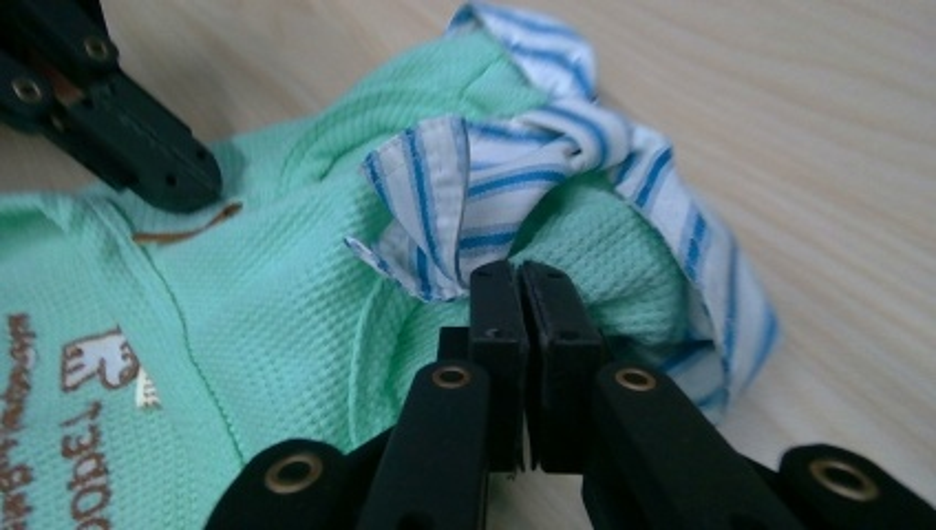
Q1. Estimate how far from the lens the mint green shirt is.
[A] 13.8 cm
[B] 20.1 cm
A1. [A]

